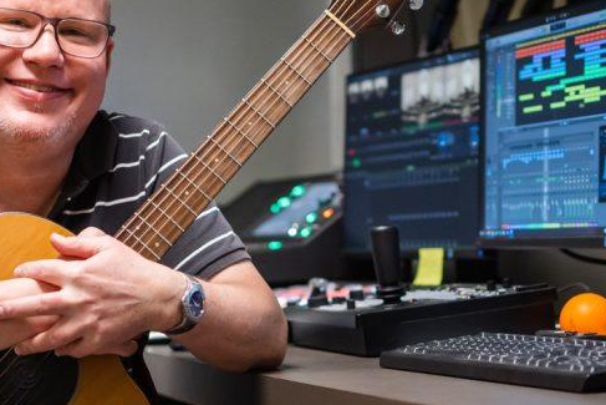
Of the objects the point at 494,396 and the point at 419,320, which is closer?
the point at 494,396

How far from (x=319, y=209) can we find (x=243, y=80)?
610 mm

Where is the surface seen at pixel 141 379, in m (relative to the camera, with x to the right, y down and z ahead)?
(-0.22, 0.25, 1.47)

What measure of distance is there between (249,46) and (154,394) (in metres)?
1.59

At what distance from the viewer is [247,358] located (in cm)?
141

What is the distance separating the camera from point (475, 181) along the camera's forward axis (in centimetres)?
210

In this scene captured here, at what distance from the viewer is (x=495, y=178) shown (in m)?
1.94

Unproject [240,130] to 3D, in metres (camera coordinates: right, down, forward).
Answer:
(-0.09, -0.10, 1.48)

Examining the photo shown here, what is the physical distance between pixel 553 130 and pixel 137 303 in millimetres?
858

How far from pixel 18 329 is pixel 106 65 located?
51 cm

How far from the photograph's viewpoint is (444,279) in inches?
86.1

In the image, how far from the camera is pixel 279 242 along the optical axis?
7.78ft

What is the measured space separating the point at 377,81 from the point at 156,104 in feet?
2.33

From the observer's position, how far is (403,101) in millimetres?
2262

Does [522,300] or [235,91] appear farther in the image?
[235,91]

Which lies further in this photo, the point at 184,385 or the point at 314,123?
the point at 314,123

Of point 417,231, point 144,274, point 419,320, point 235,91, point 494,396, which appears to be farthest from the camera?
point 235,91

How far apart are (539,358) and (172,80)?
6.00ft

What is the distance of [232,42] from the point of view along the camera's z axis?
9.53 feet

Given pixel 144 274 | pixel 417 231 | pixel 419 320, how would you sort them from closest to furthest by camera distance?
pixel 144 274 → pixel 419 320 → pixel 417 231

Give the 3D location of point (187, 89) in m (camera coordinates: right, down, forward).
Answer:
(-0.30, -0.29, 2.84)

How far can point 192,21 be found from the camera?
285cm

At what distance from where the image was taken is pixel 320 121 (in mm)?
2928
